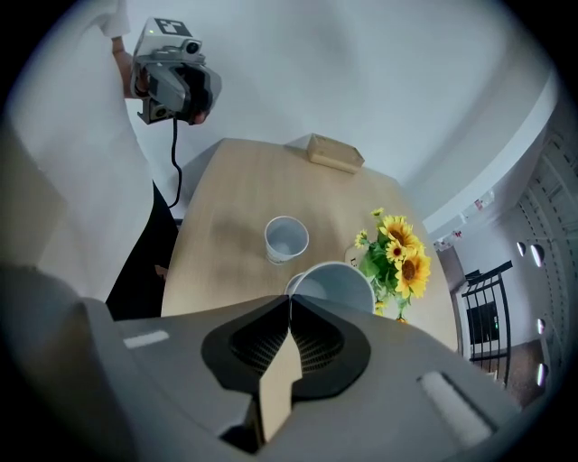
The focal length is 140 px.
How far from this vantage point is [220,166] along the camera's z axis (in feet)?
1.275

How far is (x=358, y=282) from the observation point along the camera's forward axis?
113 mm

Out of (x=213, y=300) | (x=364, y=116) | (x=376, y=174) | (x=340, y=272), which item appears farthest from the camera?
(x=376, y=174)

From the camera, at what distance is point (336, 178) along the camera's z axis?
1.655 ft

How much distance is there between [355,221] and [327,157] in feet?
0.935

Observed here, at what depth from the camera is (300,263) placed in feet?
0.954

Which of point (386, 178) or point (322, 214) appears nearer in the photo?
point (322, 214)

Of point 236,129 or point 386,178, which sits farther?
point 386,178

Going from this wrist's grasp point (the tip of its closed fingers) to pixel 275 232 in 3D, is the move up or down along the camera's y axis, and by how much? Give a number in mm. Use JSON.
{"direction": "up", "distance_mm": 49}

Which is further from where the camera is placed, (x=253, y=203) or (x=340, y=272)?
(x=253, y=203)

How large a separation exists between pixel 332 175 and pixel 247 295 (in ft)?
1.651

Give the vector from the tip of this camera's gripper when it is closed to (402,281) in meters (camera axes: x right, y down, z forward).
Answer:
(0.177, 0.026, 0.059)

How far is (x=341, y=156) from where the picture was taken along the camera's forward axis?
19.42 inches

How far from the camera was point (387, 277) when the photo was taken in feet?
0.637

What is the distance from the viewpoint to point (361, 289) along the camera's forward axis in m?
0.111

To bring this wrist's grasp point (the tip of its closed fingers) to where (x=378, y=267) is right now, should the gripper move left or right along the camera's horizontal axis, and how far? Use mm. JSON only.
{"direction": "right", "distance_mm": 161}

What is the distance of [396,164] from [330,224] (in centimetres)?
66.8

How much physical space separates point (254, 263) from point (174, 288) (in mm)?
164

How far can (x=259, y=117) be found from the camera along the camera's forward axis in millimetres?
441

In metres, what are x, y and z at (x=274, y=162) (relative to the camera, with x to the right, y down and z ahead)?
(-0.058, -0.241, 0.458)

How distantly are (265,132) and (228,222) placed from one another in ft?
1.441

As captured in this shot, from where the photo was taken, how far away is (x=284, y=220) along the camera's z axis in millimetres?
240

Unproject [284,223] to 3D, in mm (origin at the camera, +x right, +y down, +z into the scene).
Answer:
(-11, -12, 245)

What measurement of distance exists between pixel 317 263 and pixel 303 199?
19.1 cm

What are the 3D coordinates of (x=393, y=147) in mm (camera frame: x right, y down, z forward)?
(536, -430, 544)

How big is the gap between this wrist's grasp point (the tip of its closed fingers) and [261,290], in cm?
15.8

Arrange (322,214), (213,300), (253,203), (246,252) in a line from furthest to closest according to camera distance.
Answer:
(322,214) > (253,203) > (246,252) > (213,300)
